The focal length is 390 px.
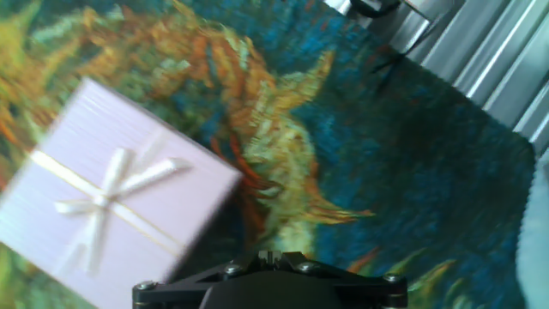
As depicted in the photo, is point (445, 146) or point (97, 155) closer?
point (97, 155)

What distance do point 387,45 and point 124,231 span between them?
30.7cm

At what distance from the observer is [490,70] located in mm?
405

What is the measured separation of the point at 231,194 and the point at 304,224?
0.08 metres

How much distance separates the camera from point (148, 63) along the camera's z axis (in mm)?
399

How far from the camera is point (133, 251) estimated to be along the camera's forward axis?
1.045 ft

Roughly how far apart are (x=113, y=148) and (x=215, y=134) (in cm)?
10.7

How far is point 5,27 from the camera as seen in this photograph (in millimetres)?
399

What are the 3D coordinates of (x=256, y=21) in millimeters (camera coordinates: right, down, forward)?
(-21, -135, 403)

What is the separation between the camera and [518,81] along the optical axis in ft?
1.32

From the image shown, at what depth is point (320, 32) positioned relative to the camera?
0.40 m

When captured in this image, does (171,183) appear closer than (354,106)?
Yes

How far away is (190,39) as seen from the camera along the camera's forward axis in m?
0.40

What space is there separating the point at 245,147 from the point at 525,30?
31.6 centimetres

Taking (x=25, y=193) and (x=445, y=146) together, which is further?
(x=445, y=146)

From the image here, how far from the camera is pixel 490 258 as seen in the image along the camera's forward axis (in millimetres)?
394

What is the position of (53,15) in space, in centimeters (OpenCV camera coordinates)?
(-23.0, -13.9, 40.1)

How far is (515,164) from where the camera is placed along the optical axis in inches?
15.74

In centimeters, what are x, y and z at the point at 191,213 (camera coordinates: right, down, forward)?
(-7.1, 5.2, 32.0)

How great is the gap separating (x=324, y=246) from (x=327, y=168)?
3.11 inches

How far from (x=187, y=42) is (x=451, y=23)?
10.86 inches
